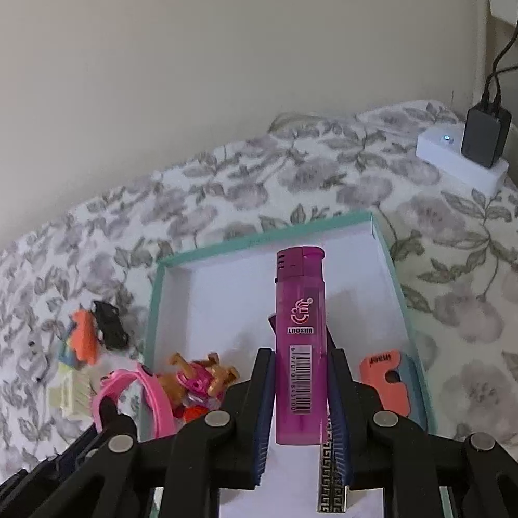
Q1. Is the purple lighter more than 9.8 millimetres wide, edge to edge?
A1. Yes

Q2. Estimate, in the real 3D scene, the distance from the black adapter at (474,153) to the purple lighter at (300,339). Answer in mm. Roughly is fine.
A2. Just about 311 millimetres.

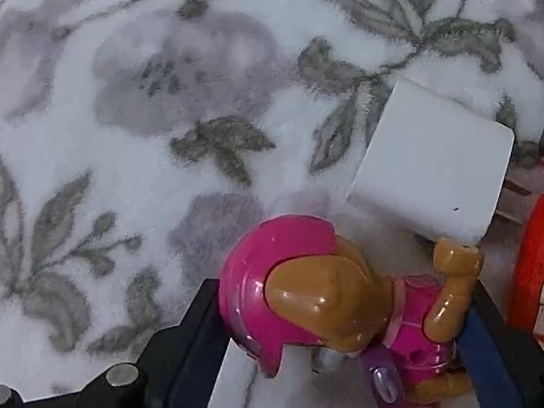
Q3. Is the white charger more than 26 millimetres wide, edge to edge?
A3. Yes

